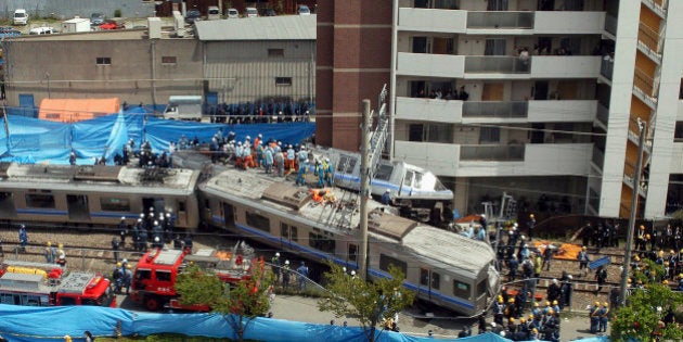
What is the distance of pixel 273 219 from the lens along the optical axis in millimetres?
34969

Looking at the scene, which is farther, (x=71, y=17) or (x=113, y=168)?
(x=71, y=17)

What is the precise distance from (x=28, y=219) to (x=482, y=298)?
21.4 metres

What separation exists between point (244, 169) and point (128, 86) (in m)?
18.3

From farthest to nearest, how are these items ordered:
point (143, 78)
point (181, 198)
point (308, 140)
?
point (143, 78)
point (308, 140)
point (181, 198)

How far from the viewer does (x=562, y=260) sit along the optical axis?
116ft

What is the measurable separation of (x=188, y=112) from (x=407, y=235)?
2330 cm

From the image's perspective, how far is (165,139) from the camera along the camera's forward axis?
45.1 m

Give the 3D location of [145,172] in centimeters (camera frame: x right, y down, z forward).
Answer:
(-900, 5, 3788)

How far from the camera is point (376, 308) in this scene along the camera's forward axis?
27.2 meters

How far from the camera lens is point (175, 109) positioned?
51.2m

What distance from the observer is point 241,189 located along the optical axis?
36469 mm

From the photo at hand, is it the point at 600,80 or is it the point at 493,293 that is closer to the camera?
the point at 493,293

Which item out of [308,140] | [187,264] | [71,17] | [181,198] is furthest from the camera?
[71,17]

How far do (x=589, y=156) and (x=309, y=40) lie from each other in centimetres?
2125

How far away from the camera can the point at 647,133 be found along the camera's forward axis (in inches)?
1478

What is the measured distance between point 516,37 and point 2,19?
5732 centimetres

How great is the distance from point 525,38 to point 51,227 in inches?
949

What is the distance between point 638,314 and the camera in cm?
2617

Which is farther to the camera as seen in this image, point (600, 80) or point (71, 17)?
point (71, 17)

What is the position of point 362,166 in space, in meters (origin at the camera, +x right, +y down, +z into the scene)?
(0.70, -0.14, 27.34)

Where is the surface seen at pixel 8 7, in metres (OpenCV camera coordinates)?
(-31.92, -15.67, 78.81)

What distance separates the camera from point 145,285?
3094 cm
